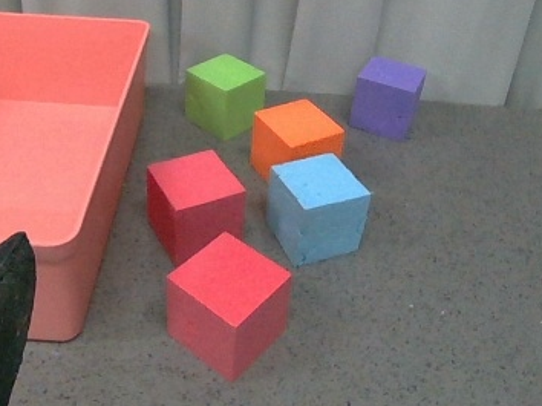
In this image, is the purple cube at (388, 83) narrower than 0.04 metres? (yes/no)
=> No.
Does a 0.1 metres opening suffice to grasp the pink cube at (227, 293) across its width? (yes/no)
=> Yes.
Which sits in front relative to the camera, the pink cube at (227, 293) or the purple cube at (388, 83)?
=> The closer one is the pink cube.
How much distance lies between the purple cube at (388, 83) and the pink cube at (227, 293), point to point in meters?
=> It comes to 0.34 metres.
